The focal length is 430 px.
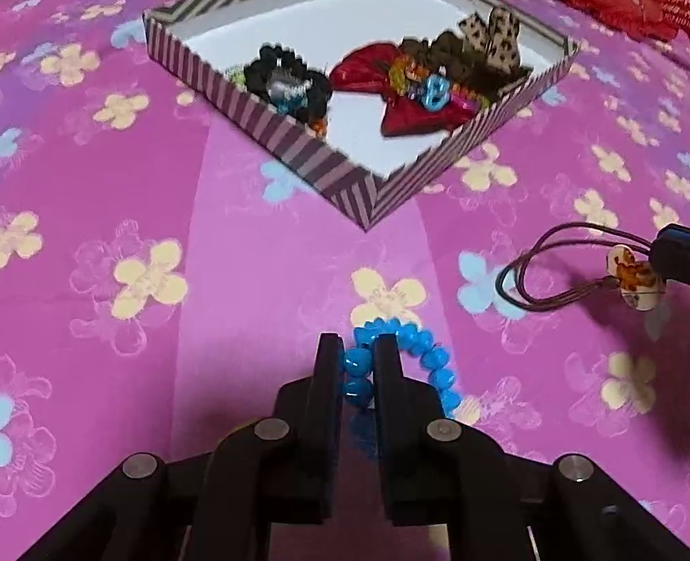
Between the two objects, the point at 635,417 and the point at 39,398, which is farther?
the point at 635,417

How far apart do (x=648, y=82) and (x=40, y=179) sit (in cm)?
65.9

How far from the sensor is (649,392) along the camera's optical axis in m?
0.18

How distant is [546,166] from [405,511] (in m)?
0.26

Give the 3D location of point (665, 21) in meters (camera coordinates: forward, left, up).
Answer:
(0.550, -0.642, 0.499)

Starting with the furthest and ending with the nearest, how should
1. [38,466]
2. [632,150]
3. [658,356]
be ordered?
[632,150] > [658,356] > [38,466]

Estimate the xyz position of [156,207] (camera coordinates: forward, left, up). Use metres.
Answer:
(0.195, 0.094, 0.035)

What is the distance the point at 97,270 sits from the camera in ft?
0.56

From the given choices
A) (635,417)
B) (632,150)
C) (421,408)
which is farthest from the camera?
(632,150)

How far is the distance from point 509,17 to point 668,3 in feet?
3.98

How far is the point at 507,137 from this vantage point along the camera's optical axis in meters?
0.27

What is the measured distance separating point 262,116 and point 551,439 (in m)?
0.20

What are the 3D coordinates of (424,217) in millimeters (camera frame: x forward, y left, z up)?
(218, -41, 32)

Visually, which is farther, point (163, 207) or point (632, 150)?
point (632, 150)

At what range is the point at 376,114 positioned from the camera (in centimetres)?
25.7

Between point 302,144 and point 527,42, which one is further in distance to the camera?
point 527,42

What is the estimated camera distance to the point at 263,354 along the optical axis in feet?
0.54

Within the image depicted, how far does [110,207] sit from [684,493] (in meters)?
0.33

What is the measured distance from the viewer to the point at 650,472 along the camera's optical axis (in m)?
0.15

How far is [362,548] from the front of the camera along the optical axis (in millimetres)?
131

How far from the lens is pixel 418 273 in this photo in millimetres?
198

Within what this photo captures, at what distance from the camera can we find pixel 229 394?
155 millimetres

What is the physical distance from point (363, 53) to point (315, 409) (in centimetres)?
25.9
